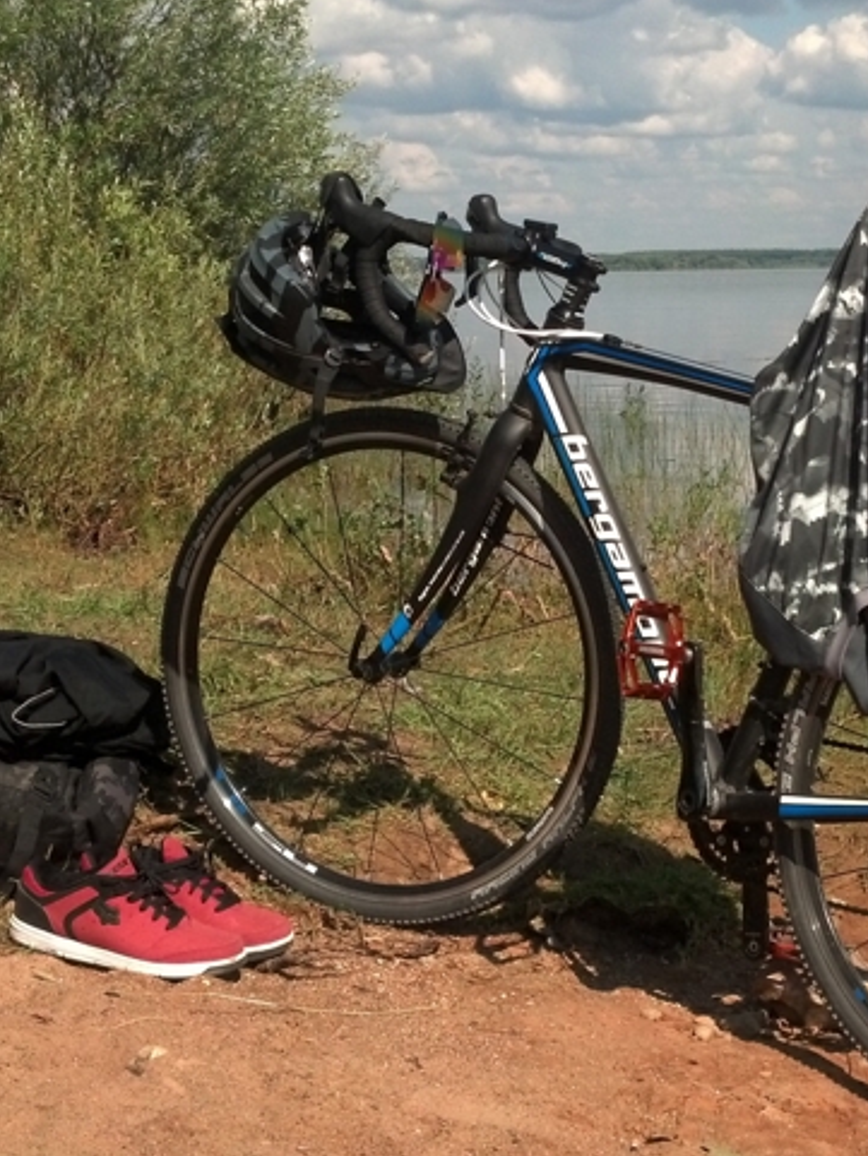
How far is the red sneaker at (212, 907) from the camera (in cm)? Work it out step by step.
Opposite edges: (157, 843), (283, 953)
Real size parallel to the image plane ≈ 33.9 cm
Size in the image = √((283 − 157)² + (953 − 843)²) = 167 px
Focal length ≈ 2050 px
Distance from the camera = focal length × real size ÷ size in the image = 2050 × 33.9 ÷ 167 = 416.1 cm
